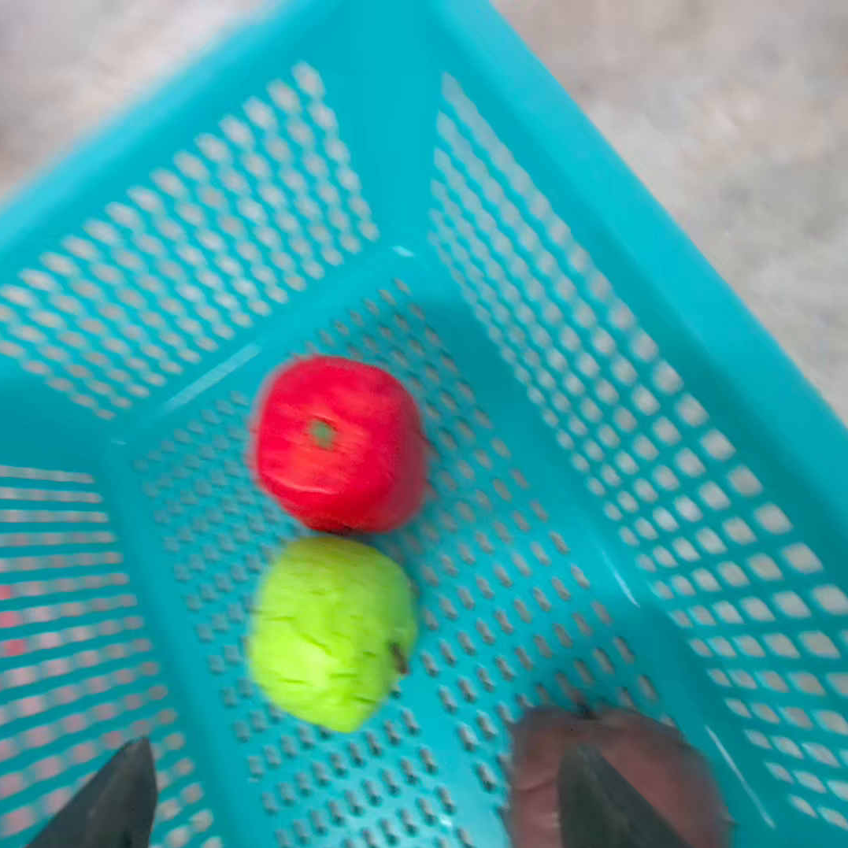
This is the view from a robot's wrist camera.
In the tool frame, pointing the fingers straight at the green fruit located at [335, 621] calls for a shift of 0.014 metres left and 0.037 metres down.
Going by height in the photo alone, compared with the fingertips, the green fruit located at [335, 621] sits higher.
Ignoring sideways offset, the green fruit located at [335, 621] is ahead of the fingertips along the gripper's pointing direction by 0.080 metres.
